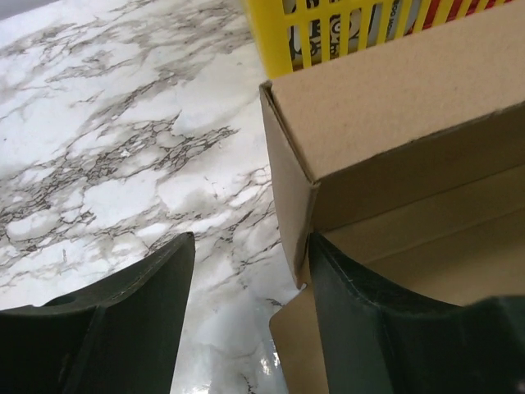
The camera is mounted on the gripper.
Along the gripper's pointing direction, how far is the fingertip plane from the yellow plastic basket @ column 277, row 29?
Approx. 138 millimetres.

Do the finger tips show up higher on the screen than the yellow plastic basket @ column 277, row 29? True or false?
False.

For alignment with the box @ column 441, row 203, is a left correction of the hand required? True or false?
false

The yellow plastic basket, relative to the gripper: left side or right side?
I'm going with right.

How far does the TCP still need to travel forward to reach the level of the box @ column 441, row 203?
About 42 millimetres, forward only.

